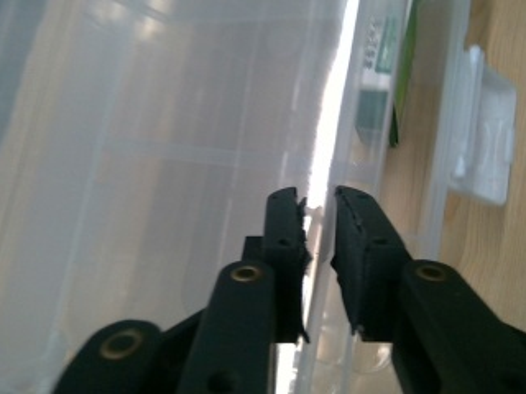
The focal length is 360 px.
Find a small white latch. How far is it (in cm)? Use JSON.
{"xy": [489, 94], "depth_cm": 18.8}
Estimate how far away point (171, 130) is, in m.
0.25
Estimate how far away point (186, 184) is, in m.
0.24
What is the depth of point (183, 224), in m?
0.24
